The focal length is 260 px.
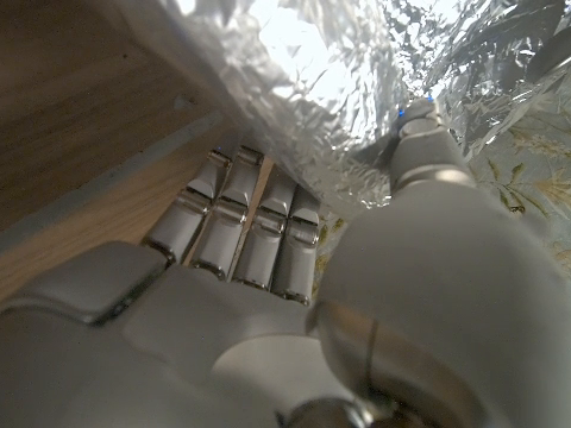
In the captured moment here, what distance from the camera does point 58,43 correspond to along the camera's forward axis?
152 mm

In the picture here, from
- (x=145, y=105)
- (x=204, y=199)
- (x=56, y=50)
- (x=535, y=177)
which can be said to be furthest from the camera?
(x=535, y=177)

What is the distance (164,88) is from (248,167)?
0.151 m

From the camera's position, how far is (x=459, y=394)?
43 mm

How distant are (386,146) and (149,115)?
0.202m

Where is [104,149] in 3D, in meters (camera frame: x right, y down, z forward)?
(-0.151, -0.050, 0.210)

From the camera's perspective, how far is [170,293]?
6.5 centimetres

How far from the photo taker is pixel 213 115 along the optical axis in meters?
0.277

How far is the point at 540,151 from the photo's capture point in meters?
0.579

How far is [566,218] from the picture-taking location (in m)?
0.488

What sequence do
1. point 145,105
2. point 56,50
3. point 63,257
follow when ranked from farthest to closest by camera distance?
1. point 63,257
2. point 145,105
3. point 56,50

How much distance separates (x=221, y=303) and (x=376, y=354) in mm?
37

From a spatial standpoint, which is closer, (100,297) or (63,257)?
(100,297)

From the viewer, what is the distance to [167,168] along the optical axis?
27.2 centimetres

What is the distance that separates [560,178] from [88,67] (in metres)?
0.734

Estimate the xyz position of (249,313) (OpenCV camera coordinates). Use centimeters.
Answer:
(-0.9, 2.3, 6.4)

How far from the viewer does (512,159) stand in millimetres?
569

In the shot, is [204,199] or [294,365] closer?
[294,365]

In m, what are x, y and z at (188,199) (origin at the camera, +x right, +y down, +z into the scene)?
(-0.039, -0.005, 0.104)

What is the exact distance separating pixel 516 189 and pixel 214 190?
24.11 inches

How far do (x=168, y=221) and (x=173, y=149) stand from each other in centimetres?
19.5

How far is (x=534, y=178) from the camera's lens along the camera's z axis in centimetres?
53.5

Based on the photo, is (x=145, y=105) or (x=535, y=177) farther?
(x=535, y=177)
